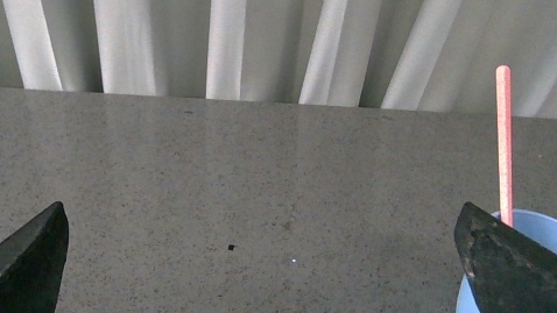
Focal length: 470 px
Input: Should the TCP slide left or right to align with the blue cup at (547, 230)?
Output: right
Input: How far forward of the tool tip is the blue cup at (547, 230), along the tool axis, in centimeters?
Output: 17.2
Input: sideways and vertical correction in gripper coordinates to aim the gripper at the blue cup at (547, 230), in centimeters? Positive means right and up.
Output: [23.3, -16.5]
